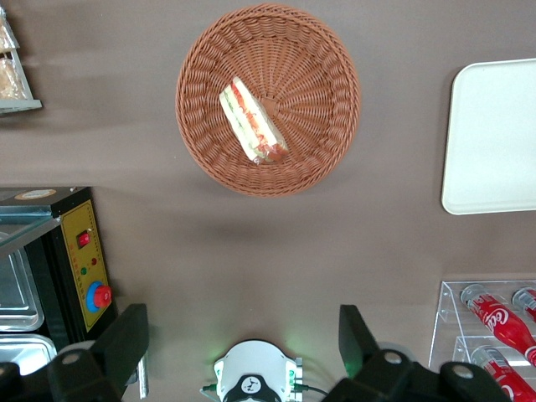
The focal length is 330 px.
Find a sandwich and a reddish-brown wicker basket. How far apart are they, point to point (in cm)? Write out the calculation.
Sandwich: pixel (251, 121), depth ≈ 48.3 cm
Reddish-brown wicker basket: pixel (318, 75), depth ≈ 53.6 cm
Gap across the image ≈ 14.1 cm
Depth gap = 53.6 − 48.3 = 5.3 cm
Straight-line distance = √(gap across the image² + depth gap²) = √(14.1² + 5.3²) = 15.1 cm
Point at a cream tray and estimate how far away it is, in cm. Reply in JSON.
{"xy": [494, 134], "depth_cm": 56.9}
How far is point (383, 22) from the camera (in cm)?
51.8
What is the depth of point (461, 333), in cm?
68.0
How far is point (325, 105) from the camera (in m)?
0.551
